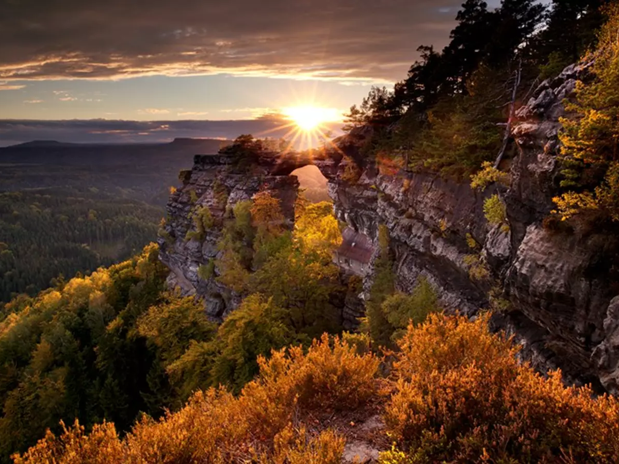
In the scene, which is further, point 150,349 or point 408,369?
point 150,349

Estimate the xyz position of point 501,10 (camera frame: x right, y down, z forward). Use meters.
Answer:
(13.61, -15.81, 27.47)

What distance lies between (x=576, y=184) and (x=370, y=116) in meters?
29.0

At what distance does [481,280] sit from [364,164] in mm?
22610

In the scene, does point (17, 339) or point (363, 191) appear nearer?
point (363, 191)

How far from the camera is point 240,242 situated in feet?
143

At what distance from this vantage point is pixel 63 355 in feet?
140

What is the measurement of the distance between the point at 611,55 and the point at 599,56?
0.65 m

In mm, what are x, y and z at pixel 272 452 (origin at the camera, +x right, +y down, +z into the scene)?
(-936, 5495, 9431)

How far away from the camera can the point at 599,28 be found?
16968mm

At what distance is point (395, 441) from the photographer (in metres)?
8.54

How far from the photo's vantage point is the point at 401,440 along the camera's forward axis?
8.58m

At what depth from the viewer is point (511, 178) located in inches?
545

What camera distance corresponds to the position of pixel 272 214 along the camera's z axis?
4261cm

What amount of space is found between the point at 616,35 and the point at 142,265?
200ft

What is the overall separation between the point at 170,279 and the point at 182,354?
23784 millimetres

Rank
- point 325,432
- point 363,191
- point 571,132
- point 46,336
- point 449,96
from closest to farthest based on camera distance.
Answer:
point 325,432, point 571,132, point 449,96, point 363,191, point 46,336

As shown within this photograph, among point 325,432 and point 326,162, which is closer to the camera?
point 325,432

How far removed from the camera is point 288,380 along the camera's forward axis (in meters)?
11.5

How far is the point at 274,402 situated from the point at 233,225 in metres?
35.7

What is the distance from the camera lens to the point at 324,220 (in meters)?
51.5

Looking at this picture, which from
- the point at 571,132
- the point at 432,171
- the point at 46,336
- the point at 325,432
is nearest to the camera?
the point at 325,432

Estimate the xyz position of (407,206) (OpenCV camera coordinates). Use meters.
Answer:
(6.88, -1.80, 26.91)
